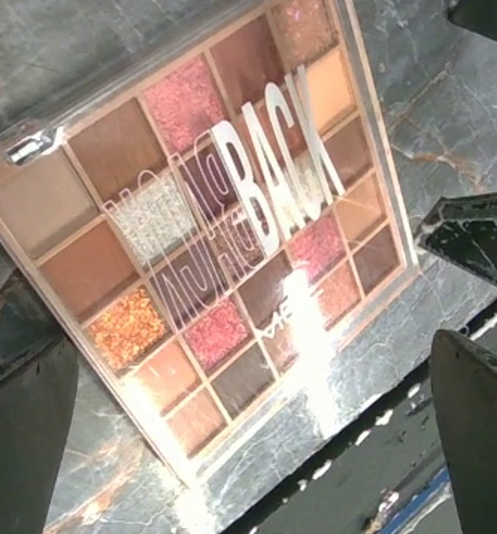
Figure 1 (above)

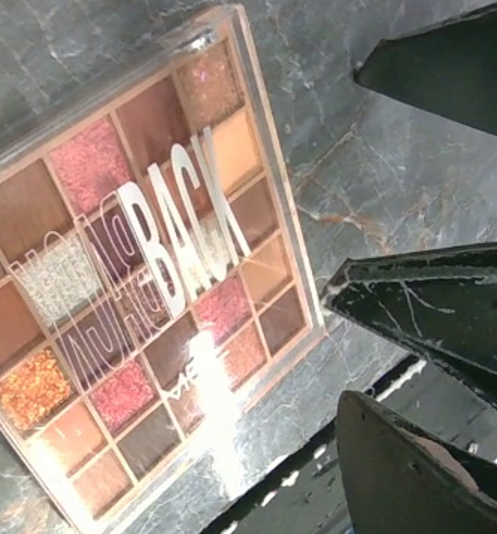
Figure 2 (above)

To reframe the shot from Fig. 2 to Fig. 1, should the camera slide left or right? left
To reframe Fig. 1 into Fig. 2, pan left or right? right
